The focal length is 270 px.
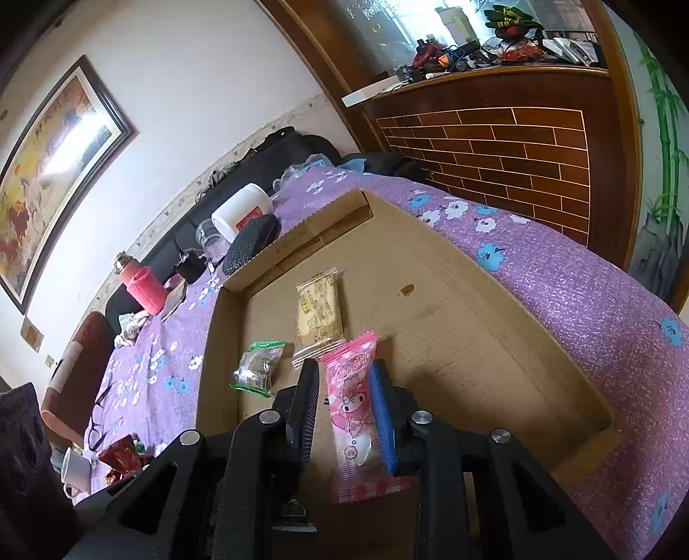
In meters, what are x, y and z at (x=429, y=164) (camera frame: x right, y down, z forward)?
(0.372, -0.551, 0.956)

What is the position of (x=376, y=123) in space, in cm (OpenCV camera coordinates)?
(17.9, -86.8, 110.6)

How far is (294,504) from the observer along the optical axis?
12.0 centimetres

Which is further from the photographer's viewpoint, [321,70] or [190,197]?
[190,197]

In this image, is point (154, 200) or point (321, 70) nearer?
point (321, 70)

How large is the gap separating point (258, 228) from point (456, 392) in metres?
0.38

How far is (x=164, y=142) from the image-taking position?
1.19 m

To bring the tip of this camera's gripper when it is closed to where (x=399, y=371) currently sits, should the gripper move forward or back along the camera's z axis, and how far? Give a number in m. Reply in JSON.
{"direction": "forward", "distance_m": 0.024}

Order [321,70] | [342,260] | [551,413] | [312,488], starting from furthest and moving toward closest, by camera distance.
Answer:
[321,70]
[342,260]
[312,488]
[551,413]

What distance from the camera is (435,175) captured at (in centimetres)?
97.4

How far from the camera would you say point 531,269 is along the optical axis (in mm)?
137

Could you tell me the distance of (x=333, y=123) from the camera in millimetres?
1529

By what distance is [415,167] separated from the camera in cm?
103.6

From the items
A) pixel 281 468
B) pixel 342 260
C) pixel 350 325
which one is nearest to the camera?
pixel 281 468

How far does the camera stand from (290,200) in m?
0.51

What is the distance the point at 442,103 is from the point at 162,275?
1.65 meters

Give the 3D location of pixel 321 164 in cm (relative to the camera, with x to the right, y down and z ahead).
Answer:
(-8.8, -62.0, 112.1)

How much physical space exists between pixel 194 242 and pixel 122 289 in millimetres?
676

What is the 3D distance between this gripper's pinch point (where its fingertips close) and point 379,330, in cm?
6.1

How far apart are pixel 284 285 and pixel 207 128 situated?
164.2cm

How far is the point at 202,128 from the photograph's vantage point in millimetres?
1261

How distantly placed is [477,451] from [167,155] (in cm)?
190.3

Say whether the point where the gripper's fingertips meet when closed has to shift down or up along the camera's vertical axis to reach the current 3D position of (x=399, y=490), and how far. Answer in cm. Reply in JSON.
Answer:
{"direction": "down", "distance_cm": 5.4}

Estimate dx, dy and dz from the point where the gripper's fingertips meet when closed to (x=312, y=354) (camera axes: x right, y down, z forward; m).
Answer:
(-0.021, 0.005, 0.058)

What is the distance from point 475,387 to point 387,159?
1.14 m

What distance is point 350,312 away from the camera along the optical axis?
8.28 inches

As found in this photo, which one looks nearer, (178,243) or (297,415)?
(297,415)
